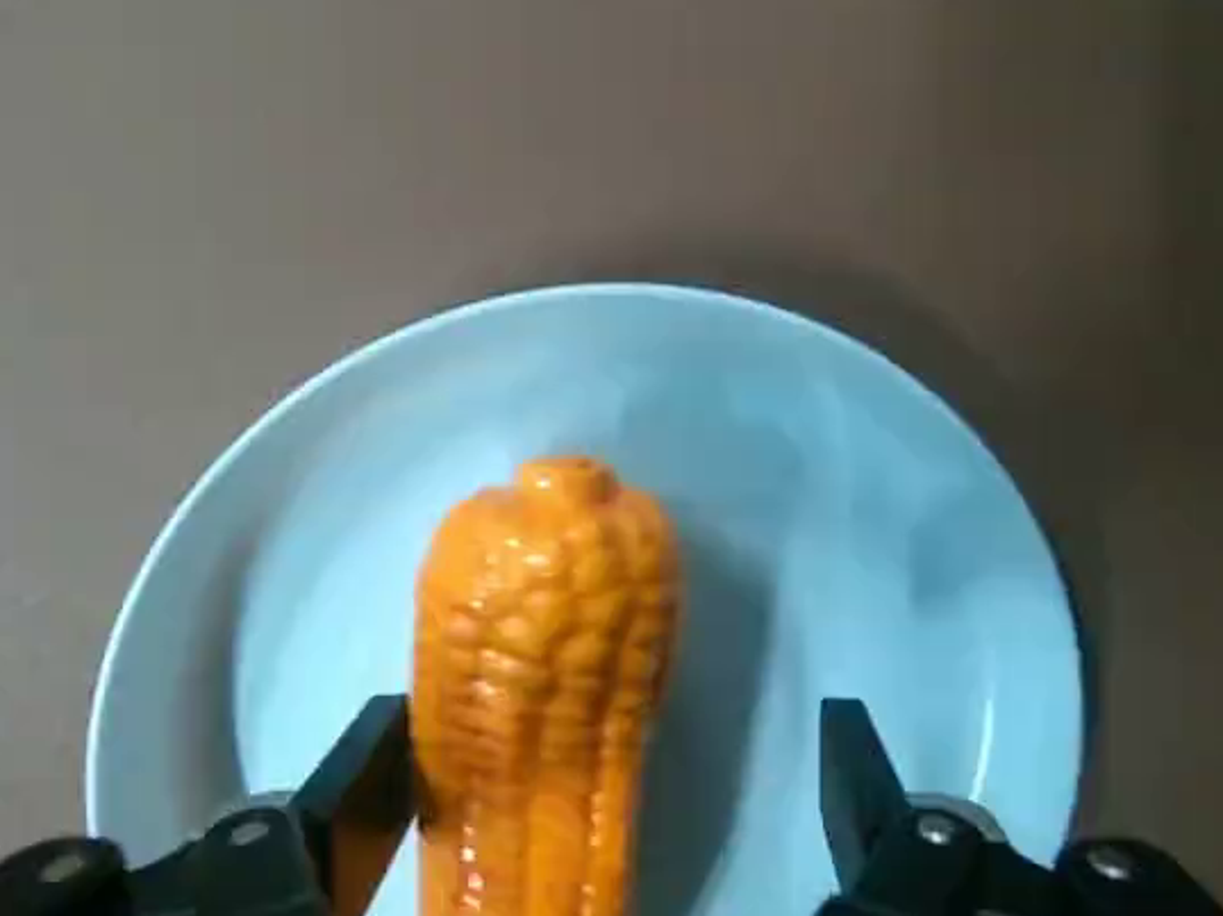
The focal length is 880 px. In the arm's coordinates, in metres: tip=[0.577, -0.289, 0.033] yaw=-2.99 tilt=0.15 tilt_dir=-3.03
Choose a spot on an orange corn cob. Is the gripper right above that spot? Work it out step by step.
Orange corn cob: pixel (544, 660)
Going straight down, the gripper lands at: (623, 721)
Offset right in the image ≈ -0.013 m
Offset up in the image ≈ 0.019 m
Image right, in the arm's axes = (cos(yaw), sin(yaw)) = (cos(-2.99), sin(-2.99)) = (-0.989, -0.151)
Image up, in the arm's axes = (-sin(yaw), cos(yaw)) = (0.151, -0.989)
Move = offset right · image right + offset up · image up = -0.013 · (-0.989, -0.151) + 0.019 · (0.151, -0.989) = (0.016, -0.017) m
Goal = tip + move = (0.577, -0.289) + (0.016, -0.017) = (0.593, -0.306) m
Distance to move = √(0.016² + (-0.017)²) = 0.023 m
Lined up (within 0.02 m)? 0.023 ≥ 0.02, so no
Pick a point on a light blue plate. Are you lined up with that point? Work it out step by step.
Light blue plate: pixel (896, 546)
Going straight down, the gripper lands at: (623, 721)
Offset right in the image ≈ 0.059 m
Offset up in the image ≈ 0.023 m
Image right, in the arm's axes = (cos(yaw), sin(yaw)) = (cos(-2.99), sin(-2.99)) = (-0.989, -0.151)
Image up, in the arm's axes = (-sin(yaw), cos(yaw)) = (0.151, -0.989)
Move = offset right · image right + offset up · image up = 0.059 · (-0.989, -0.151) + 0.023 · (0.151, -0.989) = (-0.055, -0.032) m
Goal = tip + move = (0.577, -0.289) + (-0.055, -0.032) = (0.522, -0.321) m
Distance to move = √((-0.055)² + (-0.032)²) = 0.064 m
Lined up (within 0.02 m)? 0.064 ≥ 0.02, so no
